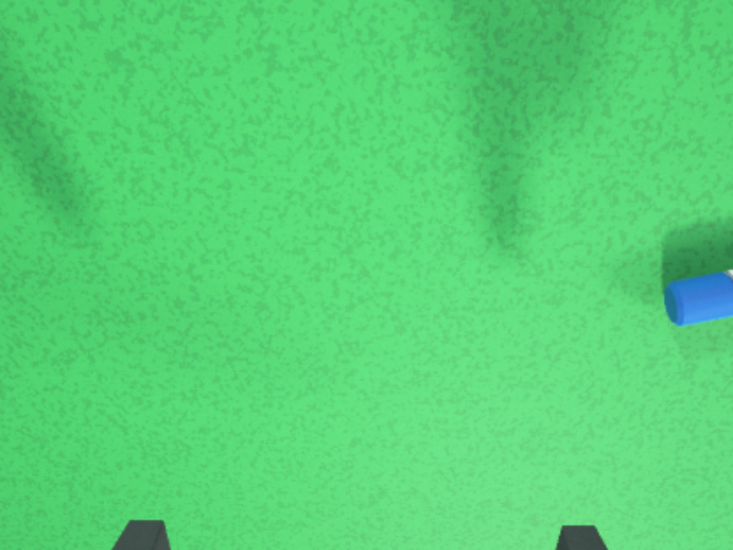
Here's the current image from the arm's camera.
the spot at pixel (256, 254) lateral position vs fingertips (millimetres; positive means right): -24
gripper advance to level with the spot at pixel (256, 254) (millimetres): 41
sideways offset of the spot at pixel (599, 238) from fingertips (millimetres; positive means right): 52
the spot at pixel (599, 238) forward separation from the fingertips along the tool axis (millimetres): 39
